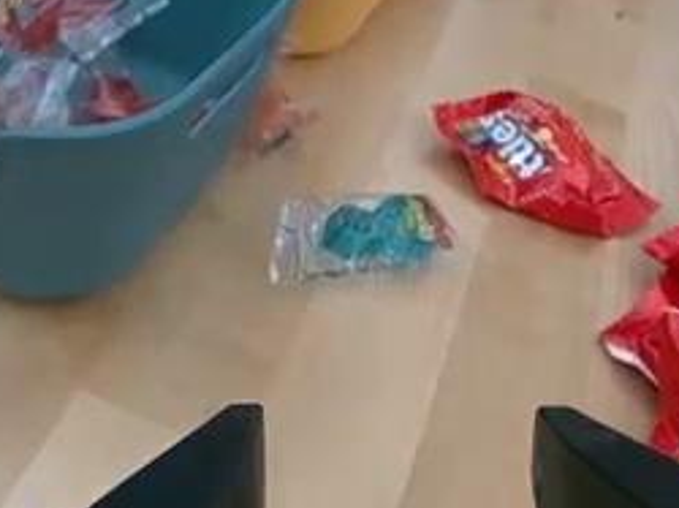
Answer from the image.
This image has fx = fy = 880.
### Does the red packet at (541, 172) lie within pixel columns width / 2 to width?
yes

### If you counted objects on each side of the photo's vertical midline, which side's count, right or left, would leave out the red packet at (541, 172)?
left

